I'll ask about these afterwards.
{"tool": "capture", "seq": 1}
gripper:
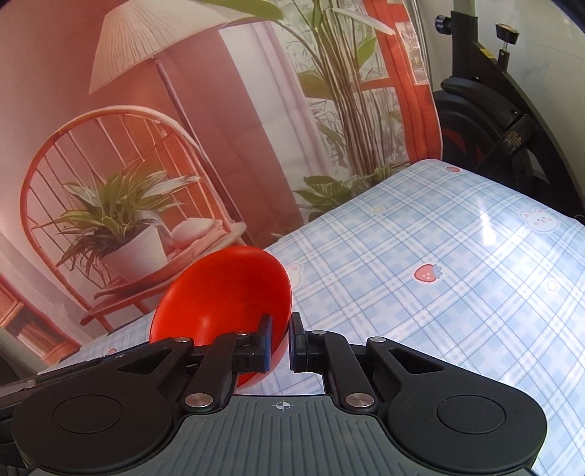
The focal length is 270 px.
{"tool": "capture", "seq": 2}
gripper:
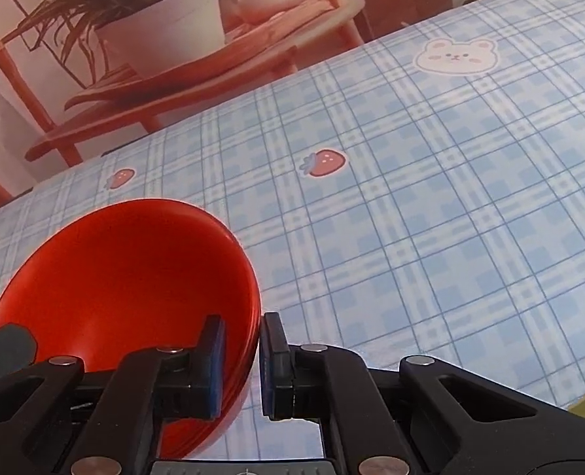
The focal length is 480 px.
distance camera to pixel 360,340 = 9.6 inches.
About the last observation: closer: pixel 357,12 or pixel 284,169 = Pixel 284,169.
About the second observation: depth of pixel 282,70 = 22.4 inches.
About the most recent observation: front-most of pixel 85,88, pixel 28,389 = Pixel 28,389.
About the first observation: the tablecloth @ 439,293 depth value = 9.2 inches.
